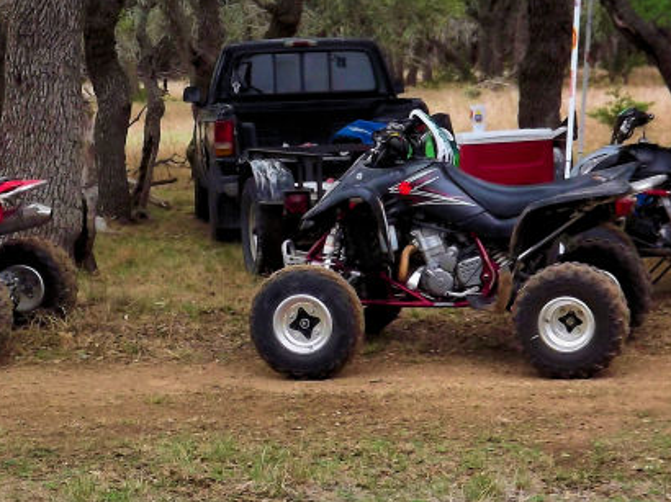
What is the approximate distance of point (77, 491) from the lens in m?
6.19

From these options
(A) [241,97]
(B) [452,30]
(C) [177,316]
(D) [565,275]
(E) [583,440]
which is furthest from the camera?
(B) [452,30]

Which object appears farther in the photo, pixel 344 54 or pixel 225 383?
pixel 344 54

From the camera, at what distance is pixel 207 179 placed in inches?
597

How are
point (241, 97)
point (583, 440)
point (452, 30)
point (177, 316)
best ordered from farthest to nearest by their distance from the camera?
1. point (452, 30)
2. point (241, 97)
3. point (177, 316)
4. point (583, 440)

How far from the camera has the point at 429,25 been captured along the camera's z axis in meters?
49.2

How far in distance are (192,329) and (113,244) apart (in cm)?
457

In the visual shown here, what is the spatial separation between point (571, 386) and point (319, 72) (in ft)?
22.9

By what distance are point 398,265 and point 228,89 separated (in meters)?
5.92

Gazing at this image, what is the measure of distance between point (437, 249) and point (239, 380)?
1405mm

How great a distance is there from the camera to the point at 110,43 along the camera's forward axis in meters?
16.1

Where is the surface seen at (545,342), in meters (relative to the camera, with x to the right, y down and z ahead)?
(1.14, 0.49, 8.44)

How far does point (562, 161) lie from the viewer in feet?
39.2

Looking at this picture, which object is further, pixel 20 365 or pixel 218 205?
pixel 218 205

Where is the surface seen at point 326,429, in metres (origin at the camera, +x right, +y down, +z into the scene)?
(-0.05, 0.86, 7.32)

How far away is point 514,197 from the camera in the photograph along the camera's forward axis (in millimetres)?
8849

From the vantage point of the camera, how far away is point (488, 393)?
810 cm

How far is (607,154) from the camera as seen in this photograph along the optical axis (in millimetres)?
10252

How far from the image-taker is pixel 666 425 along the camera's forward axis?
24.3 feet

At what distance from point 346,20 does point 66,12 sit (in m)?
34.4

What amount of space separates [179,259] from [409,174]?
497 cm

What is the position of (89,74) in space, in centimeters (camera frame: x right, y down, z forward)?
(-276, -198, 1640)

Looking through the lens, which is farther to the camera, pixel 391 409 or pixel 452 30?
pixel 452 30
